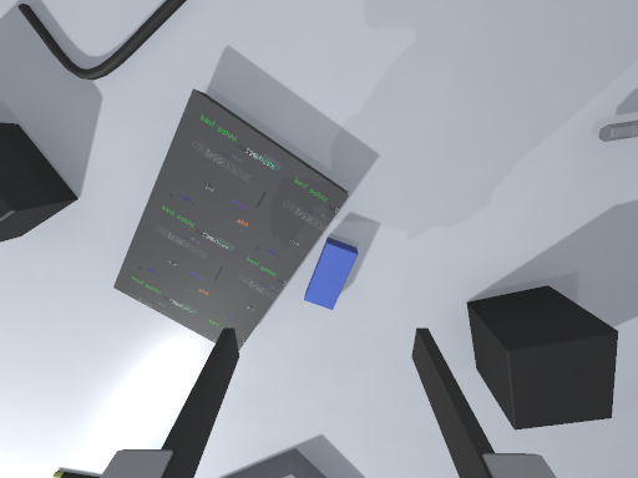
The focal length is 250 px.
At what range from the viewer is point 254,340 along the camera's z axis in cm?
23.6

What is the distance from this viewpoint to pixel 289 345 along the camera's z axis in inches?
9.27

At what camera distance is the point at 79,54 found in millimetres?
166

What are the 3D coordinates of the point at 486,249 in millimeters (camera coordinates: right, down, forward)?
(127, 8, 190)

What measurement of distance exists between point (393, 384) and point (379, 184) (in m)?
0.191

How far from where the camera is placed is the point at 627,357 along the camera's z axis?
21.3 cm

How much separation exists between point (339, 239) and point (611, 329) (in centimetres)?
17.2

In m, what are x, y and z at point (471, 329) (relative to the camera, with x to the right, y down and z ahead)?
(0.128, 0.076, 0.211)

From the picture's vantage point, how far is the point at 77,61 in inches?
6.58

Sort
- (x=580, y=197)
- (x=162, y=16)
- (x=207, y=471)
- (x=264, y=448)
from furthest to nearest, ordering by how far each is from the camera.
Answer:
(x=207, y=471)
(x=264, y=448)
(x=580, y=197)
(x=162, y=16)

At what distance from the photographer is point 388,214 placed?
18.7 cm

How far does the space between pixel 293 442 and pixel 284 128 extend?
12.69 inches

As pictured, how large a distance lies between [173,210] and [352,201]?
0.129 metres

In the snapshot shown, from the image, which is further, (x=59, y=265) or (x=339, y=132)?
(x=59, y=265)

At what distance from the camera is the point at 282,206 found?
17.4cm

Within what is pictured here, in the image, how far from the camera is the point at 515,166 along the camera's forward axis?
0.169 metres

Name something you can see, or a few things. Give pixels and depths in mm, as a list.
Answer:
- block [330,273]: 192 mm
- book [224,224]: 182 mm
- box [543,357]: 156 mm

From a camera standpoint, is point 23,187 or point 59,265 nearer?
point 23,187
